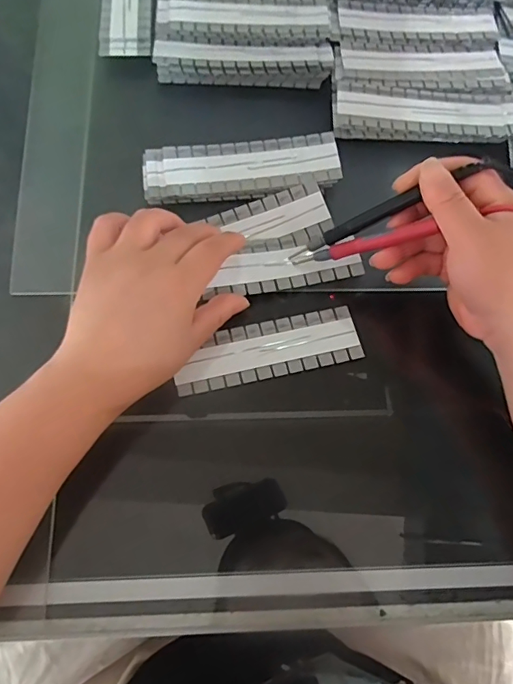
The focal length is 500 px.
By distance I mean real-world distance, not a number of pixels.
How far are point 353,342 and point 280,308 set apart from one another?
5.4cm

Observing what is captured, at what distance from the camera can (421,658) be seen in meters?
0.44

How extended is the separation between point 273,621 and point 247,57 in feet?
1.31

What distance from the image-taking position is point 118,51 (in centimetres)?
38.8

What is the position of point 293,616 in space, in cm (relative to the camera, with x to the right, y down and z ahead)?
(2.2, 16.0, 29.0)

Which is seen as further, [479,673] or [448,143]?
[479,673]

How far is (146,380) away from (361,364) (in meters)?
0.80

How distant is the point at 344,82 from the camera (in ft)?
1.28

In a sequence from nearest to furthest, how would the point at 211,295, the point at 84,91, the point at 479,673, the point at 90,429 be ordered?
the point at 90,429, the point at 211,295, the point at 84,91, the point at 479,673

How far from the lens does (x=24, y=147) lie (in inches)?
14.70

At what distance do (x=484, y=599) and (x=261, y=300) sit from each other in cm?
22.9

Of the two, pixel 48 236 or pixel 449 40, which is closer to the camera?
pixel 48 236

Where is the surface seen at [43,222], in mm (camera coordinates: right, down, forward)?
(-151, -84, 353)

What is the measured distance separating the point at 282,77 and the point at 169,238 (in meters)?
0.19

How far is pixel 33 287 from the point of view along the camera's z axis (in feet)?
1.11

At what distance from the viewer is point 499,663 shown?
1.470 ft

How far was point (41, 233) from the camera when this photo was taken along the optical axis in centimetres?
35.0

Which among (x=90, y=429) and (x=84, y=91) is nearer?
(x=90, y=429)

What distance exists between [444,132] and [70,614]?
415mm

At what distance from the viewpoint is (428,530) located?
112.1 centimetres

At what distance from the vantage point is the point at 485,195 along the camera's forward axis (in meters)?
0.29

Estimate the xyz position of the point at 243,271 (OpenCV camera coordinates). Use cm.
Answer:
(-0.9, -4.8, 34.2)

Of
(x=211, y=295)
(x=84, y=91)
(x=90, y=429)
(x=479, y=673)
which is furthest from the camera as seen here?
(x=479, y=673)
